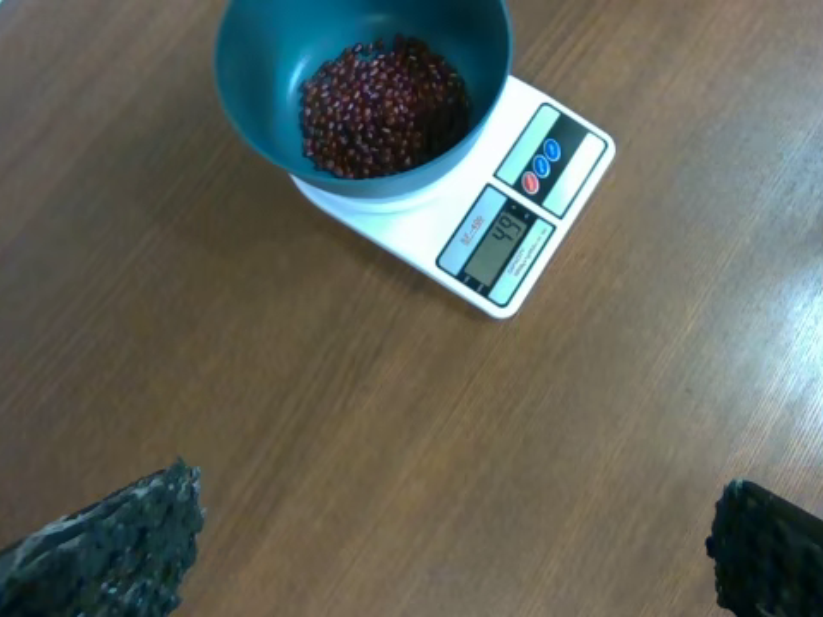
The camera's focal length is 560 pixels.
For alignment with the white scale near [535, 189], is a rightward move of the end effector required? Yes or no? Yes
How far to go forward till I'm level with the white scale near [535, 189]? 308 mm from the fingertips.
